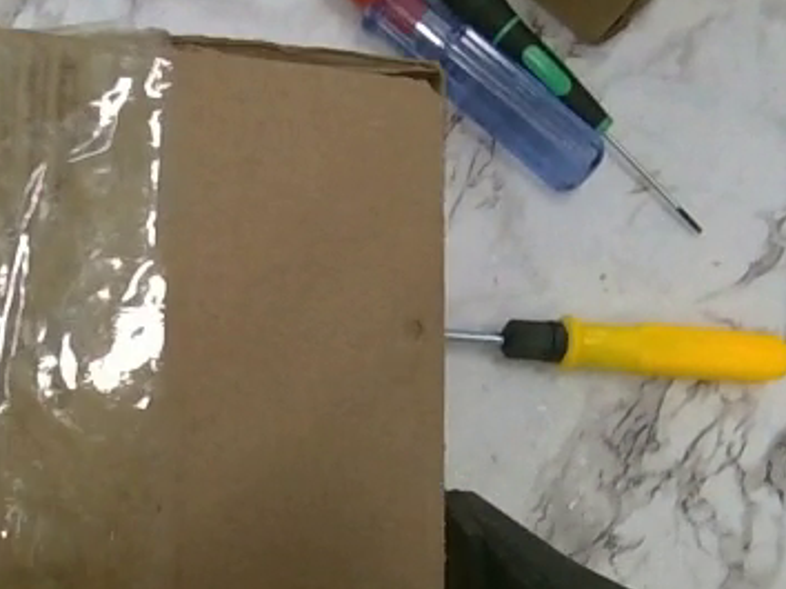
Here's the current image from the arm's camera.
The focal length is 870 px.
Hooking the yellow-handled screwdriver @ x=653, y=350 and towing it leftward across the picture would take it which way, away from the centre or toward the centre?
=> Toward the centre
If I put my fingers on the left side of the yellow-handled screwdriver @ x=653, y=350, from the camera's view, are they between the yellow-handled screwdriver @ x=653, y=350 and the blue screwdriver @ x=491, y=90?
=> Yes
After a horizontal flip of this photo, the blue screwdriver @ x=491, y=90 would be on which side of the gripper: right or left?
=> Left
Trimming the picture strip by strip from its bottom, does the blue screwdriver @ x=491, y=90 survive longer than the yellow-handled screwdriver @ x=653, y=350?
=> Yes
